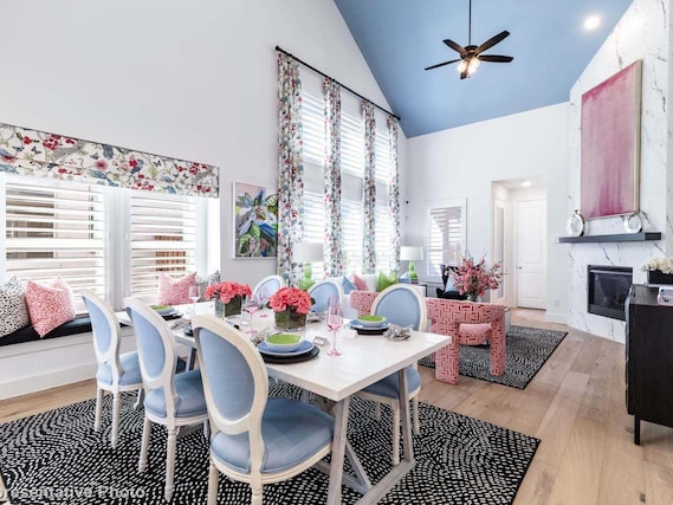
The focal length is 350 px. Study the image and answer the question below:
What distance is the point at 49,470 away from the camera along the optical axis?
193 centimetres

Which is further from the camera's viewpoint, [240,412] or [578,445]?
[578,445]

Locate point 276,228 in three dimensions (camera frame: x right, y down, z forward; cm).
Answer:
(-83, -33, 488)

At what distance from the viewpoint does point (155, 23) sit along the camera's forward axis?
12.1ft

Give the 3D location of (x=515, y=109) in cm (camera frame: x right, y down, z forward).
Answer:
(312, -250, 614)

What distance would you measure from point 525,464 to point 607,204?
4237 mm

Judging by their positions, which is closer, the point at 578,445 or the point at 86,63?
the point at 578,445

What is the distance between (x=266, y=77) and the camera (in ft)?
15.6

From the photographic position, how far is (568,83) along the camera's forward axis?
5457 millimetres

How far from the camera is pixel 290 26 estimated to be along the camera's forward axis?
16.5 ft

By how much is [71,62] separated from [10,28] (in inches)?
16.3

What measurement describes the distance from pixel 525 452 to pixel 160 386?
82.2 inches

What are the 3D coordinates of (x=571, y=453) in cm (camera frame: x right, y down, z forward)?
(139, 119, 208)

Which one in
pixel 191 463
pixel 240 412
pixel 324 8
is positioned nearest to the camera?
pixel 240 412

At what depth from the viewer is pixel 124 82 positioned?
346cm

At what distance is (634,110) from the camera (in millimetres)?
4339

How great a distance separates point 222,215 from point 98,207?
49.5 inches

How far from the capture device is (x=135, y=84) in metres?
3.54

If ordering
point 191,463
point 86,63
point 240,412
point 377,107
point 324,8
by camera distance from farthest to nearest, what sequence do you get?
point 377,107, point 324,8, point 86,63, point 191,463, point 240,412

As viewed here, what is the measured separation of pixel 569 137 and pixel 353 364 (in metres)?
5.93

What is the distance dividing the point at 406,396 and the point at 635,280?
4221mm

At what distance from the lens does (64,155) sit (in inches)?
122
